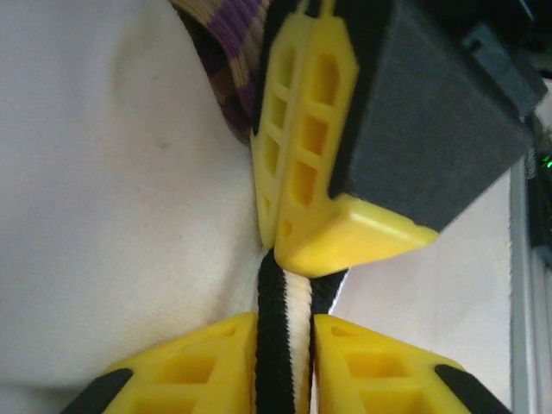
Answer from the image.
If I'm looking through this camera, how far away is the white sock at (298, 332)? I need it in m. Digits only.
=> 0.083
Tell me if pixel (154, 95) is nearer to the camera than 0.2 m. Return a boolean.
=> True
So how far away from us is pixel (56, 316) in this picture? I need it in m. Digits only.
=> 0.076
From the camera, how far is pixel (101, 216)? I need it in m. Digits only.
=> 0.087
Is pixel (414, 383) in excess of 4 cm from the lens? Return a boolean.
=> True
